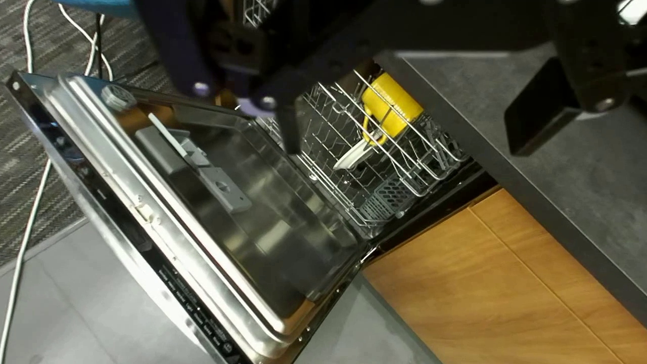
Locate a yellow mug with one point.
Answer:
[391,106]

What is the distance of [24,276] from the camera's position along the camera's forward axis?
100.9 cm

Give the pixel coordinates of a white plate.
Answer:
(353,154)
